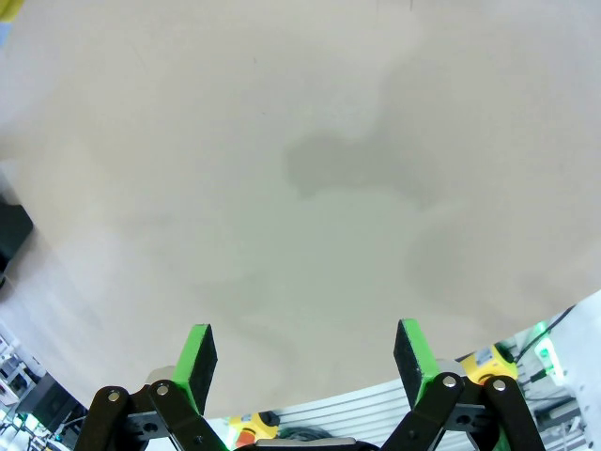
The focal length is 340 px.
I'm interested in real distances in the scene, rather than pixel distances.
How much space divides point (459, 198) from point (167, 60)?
251 mm

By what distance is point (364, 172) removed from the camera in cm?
24.6

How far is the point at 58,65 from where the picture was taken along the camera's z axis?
24.5 cm

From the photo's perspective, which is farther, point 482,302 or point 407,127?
point 482,302

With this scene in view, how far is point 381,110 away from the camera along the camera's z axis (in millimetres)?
222

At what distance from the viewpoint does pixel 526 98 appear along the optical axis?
191 mm

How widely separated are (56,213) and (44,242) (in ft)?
0.238

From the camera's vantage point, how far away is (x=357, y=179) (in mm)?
250

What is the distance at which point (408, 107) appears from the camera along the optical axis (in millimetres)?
217

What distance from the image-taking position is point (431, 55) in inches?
7.69

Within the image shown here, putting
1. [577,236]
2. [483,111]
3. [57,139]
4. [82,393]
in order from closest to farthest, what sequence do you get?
[483,111] → [577,236] → [57,139] → [82,393]

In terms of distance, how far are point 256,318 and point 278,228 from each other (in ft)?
0.366

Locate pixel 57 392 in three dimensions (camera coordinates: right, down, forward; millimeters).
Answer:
(-2112, 1389, 2166)

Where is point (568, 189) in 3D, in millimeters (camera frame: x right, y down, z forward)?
(214, -34, 212)

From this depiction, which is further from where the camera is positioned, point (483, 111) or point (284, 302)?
point (284, 302)

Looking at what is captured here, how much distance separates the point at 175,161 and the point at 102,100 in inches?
3.75

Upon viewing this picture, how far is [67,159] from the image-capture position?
0.296m

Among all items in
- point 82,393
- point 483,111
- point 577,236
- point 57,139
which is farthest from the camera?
point 82,393

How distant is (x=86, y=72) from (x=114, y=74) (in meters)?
0.036

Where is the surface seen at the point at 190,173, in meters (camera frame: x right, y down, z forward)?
(-0.094, -0.049, 0.275)

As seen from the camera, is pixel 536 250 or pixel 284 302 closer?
pixel 536 250

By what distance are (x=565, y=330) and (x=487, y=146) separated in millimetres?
363

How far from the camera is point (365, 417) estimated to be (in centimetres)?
62.2
